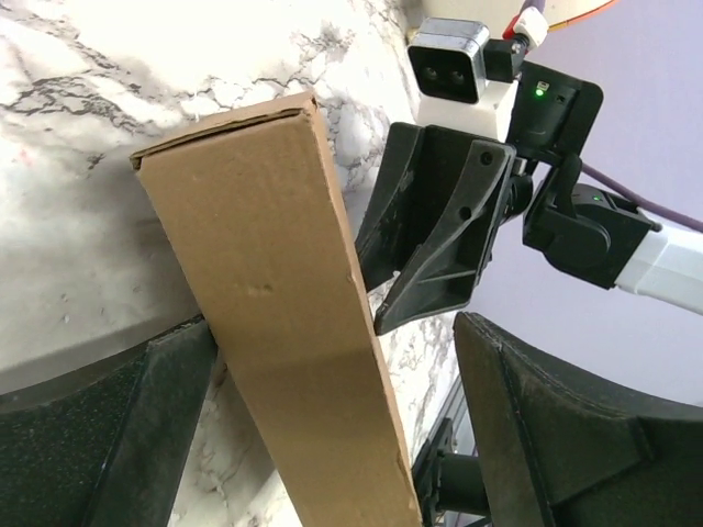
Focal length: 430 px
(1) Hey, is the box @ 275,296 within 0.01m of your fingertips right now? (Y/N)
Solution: N
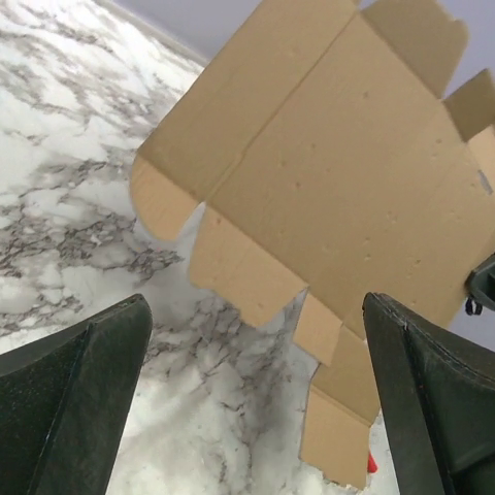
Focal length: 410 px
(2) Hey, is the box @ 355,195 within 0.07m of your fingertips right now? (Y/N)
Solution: N
